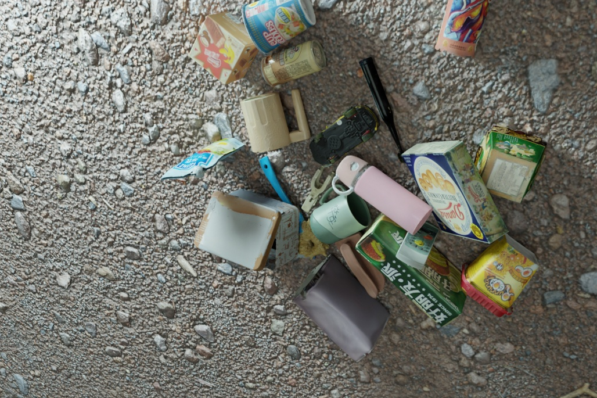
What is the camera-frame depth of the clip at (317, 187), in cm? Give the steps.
Edges: (329, 166), (304, 212)
Physical size parallel to the image plane: about 11.1 cm
Size in the image = sqrt((329 - 304)^2 + (212 - 166)^2) = 52 px
Focal length: about 530 px
Distance from the camera = focal length * physical size / size in the image = 530 * 11.1 / 52 = 113.1 cm
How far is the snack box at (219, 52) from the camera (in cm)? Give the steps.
Edges: (200, 26), (250, 65)
Physical size parallel to the image plane: about 12.4 cm
Size in the image = sqrt((250 - 200)^2 + (65 - 26)^2) = 63 px
Distance from the camera = focal length * physical size / size in the image = 530 * 12.4 / 63 = 104.3 cm
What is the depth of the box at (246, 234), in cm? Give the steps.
Edges: (203, 214), (298, 246)
Physical size parallel to the image plane: about 21.2 cm
Size in the image = sqrt((298 - 203)^2 + (246 - 214)^2) = 100 px
Distance from the camera = focal length * physical size / size in the image = 530 * 21.2 / 100 = 112.4 cm
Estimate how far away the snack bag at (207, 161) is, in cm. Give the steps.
Edges: (161, 179), (244, 144)
Physical size parallel to the image plane: about 18.5 cm
Size in the image = sqrt((244 - 161)^2 + (179 - 144)^2) = 90 px
Distance from the camera = focal length * physical size / size in the image = 530 * 18.5 / 90 = 108.9 cm
